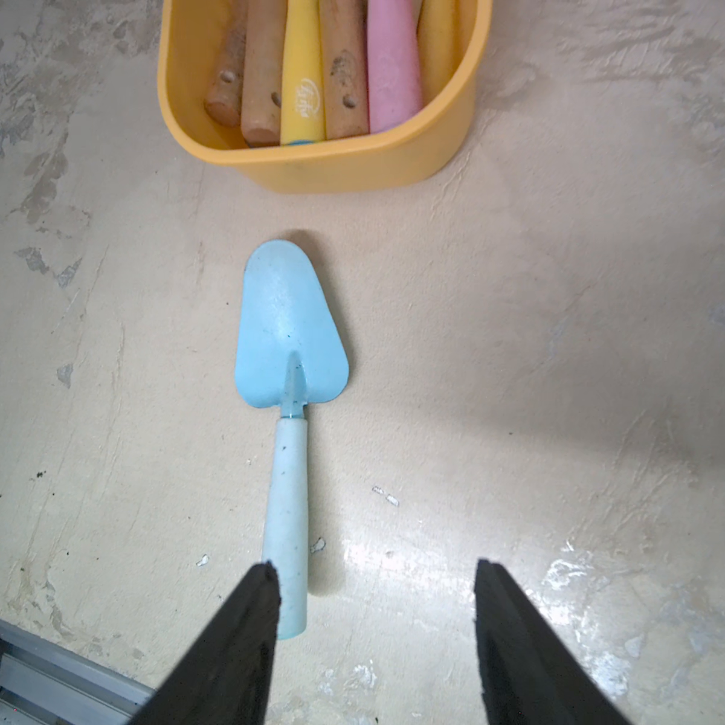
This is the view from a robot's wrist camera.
- left or right the blue shovel seen at [289, 339]: left
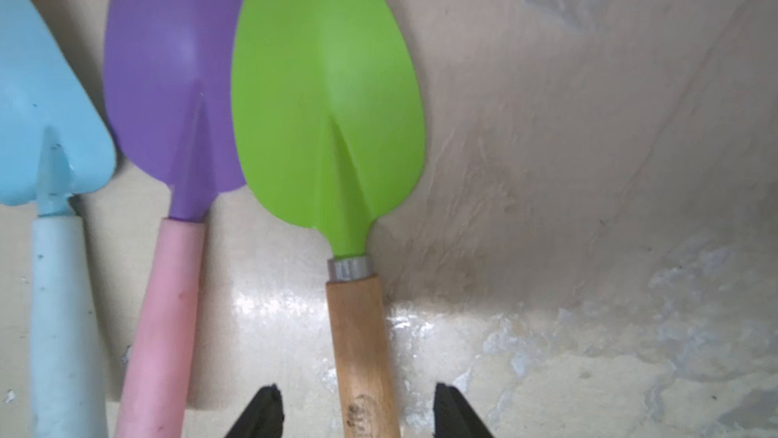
- left or right the green shovel seen at [327, 87]: left
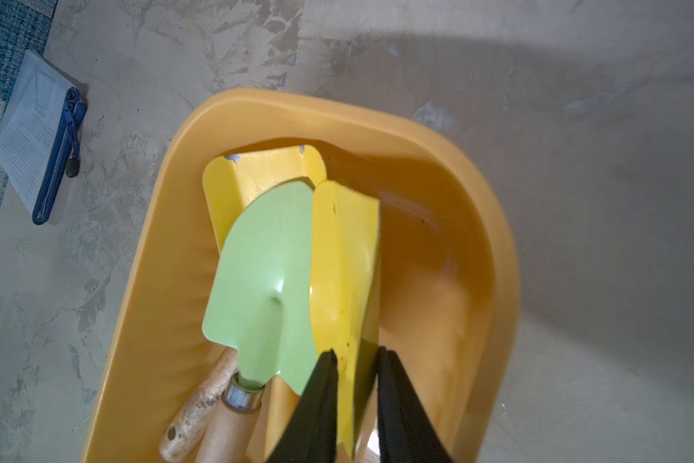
- left or right the light green shovel seen at [264, 274]: left
